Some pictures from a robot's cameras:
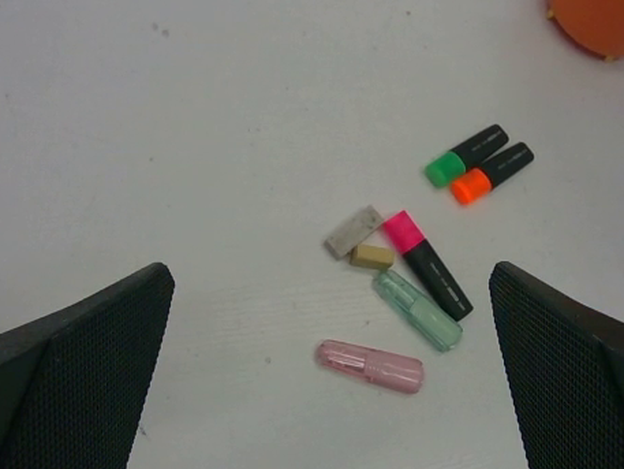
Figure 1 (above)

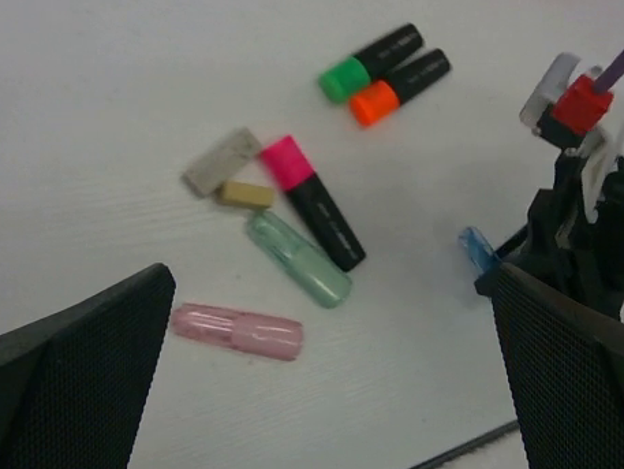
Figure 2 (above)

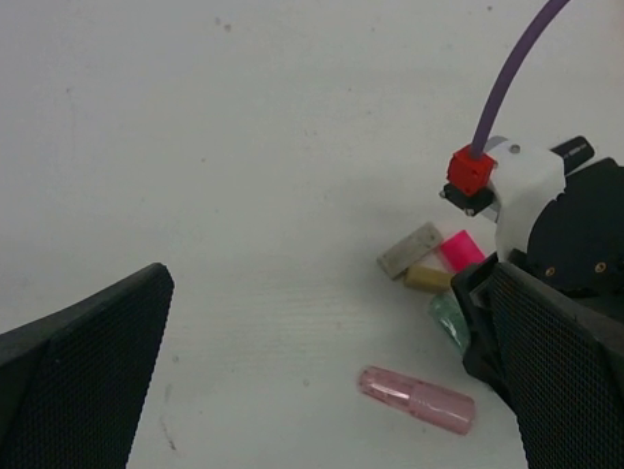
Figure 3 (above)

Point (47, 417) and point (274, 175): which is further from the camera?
point (274, 175)
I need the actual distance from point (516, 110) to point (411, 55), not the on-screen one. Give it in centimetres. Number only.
11.0
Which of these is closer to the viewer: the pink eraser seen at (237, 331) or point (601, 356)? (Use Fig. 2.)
point (601, 356)
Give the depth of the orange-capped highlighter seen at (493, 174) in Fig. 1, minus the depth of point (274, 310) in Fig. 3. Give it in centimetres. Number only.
9.9
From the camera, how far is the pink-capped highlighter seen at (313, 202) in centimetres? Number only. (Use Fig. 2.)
37.0
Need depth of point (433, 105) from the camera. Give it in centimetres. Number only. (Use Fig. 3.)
46.9
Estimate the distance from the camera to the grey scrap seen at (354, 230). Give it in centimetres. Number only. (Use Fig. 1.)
45.1
